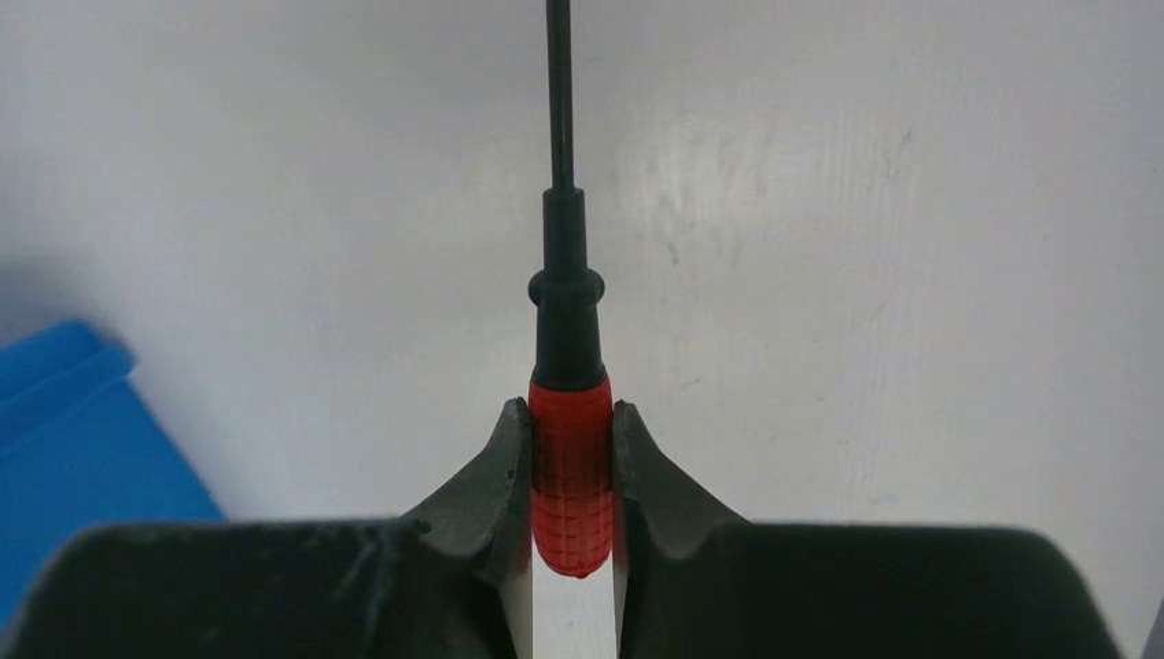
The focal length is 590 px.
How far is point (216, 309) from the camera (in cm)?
28.1
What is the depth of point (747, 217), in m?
0.266
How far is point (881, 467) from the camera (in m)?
0.323
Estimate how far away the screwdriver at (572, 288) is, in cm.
12.8
